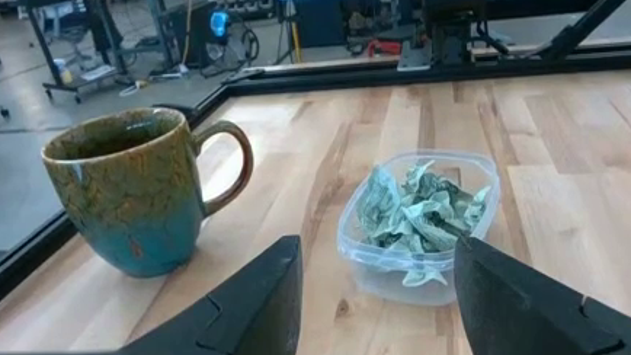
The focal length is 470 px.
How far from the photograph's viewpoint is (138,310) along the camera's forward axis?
0.296 metres

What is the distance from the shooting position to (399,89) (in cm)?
49.5

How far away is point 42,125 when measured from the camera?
2954 millimetres

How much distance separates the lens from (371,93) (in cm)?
49.8

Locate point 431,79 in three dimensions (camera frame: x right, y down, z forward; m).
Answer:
(0.128, -0.109, 0.516)

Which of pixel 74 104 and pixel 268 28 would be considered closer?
pixel 74 104

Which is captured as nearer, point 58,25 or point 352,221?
point 352,221

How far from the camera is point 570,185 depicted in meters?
0.318

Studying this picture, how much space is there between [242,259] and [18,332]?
143mm

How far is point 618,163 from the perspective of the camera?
328mm

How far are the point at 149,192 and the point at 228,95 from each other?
0.296 metres

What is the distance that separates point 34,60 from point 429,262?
14.699ft

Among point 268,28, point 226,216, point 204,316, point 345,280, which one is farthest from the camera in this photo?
point 268,28

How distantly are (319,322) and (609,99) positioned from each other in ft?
1.084

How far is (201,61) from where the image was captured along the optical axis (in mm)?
3385

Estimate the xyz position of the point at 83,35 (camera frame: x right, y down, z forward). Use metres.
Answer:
(-1.690, -1.035, 3.490)

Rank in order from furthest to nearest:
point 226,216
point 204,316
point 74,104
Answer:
point 74,104, point 226,216, point 204,316

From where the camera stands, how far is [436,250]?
10.88 inches

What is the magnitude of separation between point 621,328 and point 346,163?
1.094 feet

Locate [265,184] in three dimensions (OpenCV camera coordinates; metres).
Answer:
(-0.041, 0.005, 0.391)

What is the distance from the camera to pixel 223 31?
10.865 ft

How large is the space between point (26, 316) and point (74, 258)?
0.053m

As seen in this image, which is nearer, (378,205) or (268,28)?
(378,205)
